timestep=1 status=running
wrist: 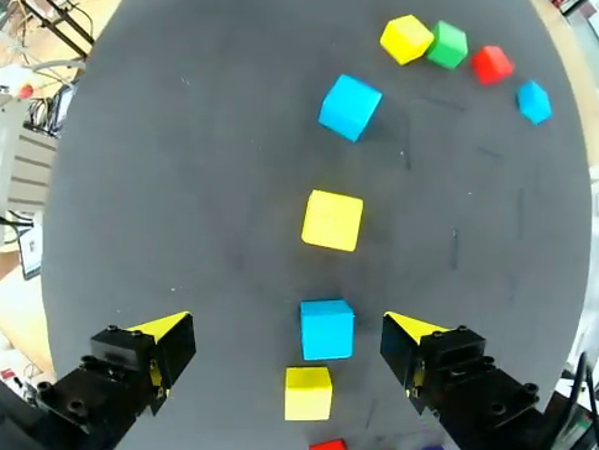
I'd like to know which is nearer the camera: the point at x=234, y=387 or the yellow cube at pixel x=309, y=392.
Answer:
The yellow cube at pixel x=309, y=392
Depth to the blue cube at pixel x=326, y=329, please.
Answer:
14.3 cm
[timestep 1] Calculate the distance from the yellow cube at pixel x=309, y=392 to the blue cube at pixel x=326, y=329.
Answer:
4.6 cm
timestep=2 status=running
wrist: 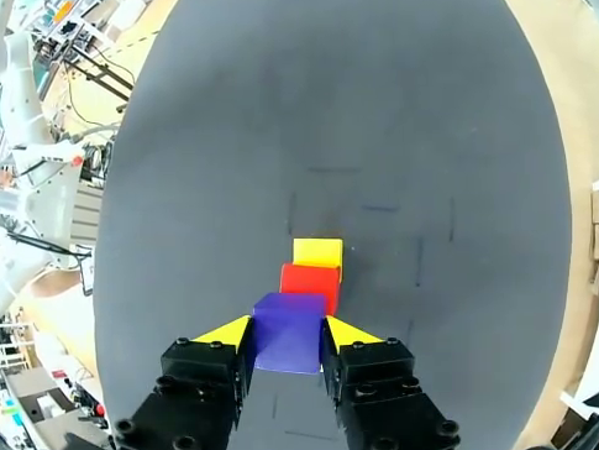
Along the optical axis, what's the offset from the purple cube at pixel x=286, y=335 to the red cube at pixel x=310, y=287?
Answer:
2.2 cm
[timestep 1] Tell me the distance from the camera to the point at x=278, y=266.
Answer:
17.3 cm
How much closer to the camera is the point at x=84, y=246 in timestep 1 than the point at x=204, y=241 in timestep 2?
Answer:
11.3 cm
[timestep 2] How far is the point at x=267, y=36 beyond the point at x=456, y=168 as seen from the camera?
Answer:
7.3 cm
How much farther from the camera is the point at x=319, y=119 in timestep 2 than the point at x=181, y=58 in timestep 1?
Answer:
9.3 cm
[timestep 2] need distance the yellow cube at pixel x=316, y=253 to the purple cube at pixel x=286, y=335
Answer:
7.0 cm
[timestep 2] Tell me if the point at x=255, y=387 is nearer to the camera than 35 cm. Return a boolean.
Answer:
True
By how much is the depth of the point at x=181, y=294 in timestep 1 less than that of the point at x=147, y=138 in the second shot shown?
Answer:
15.7 cm
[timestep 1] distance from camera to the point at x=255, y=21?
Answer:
17.8 cm
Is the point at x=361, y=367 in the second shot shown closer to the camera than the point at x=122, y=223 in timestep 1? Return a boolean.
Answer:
True
